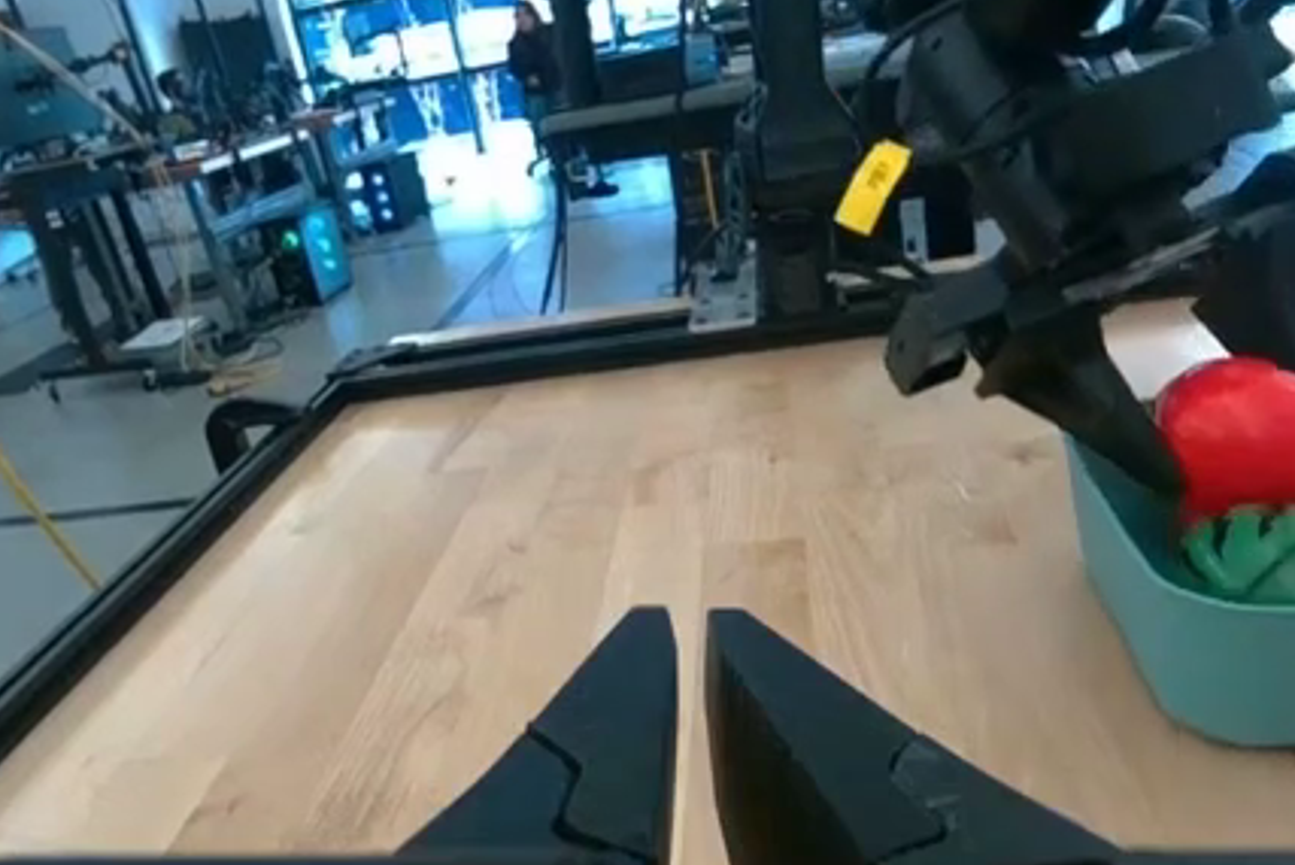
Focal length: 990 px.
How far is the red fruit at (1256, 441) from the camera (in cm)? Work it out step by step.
True size: about 5.1 cm
Edges: (1245, 359), (1266, 506)
Apparent size = sqrt((1266 - 1245)^2 + (506 - 359)^2) = 148 px
Distance = focal length * true size / apparent size = 990 * 5.1 / 148 = 34.1 cm
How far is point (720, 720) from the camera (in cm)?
9.5
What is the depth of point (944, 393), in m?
0.602
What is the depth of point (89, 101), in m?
4.246
